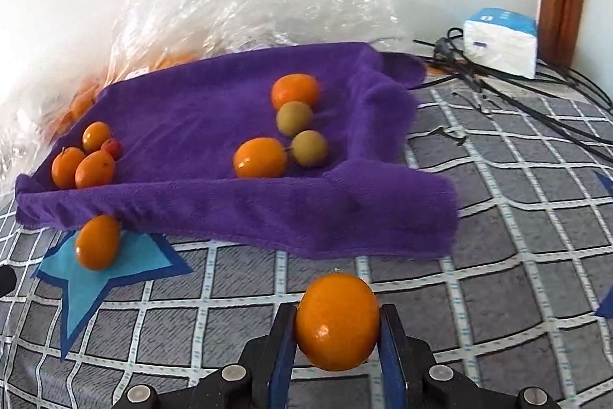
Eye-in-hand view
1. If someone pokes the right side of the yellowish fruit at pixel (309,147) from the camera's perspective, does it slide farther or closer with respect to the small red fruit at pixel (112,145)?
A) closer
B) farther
A) closer
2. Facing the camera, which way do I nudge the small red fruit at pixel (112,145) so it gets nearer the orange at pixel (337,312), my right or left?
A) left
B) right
A) left
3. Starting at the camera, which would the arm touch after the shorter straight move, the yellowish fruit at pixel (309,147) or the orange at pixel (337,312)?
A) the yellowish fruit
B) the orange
B) the orange
